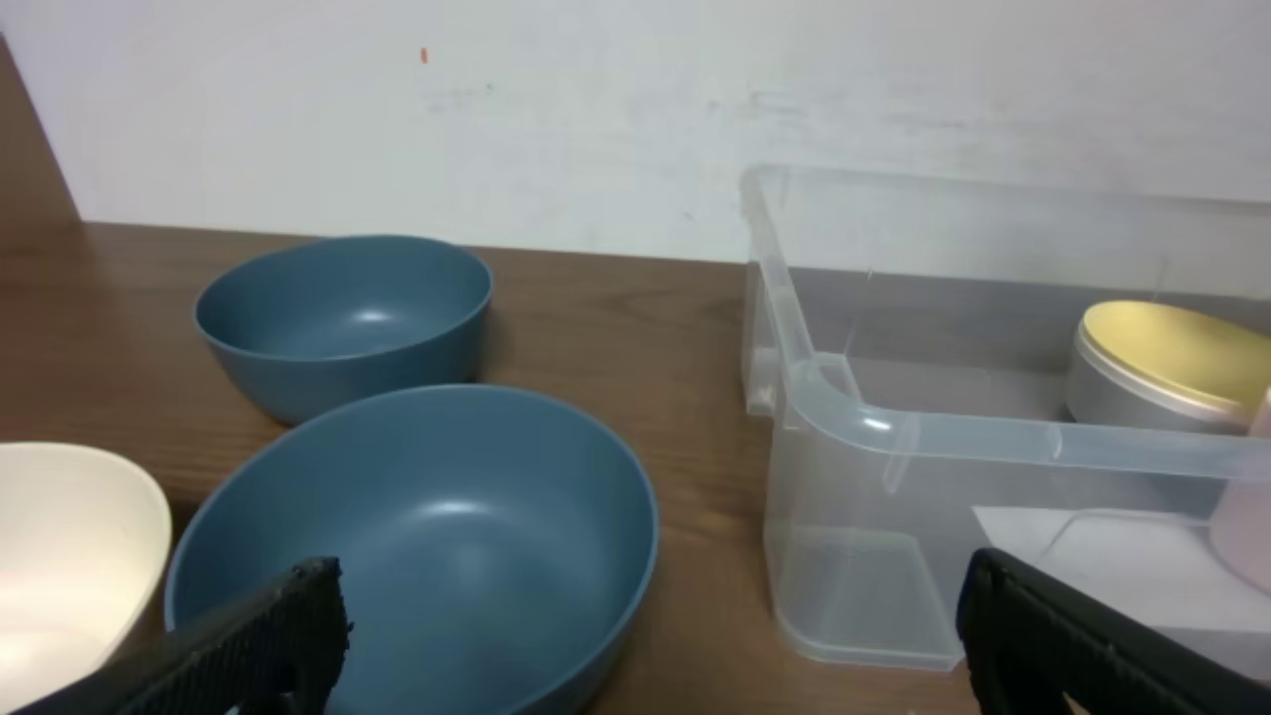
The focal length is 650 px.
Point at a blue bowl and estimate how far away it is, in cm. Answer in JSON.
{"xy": [342, 318], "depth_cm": 46.1}
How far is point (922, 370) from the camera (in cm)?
46.0
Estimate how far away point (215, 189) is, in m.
0.593
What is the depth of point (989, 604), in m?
0.092
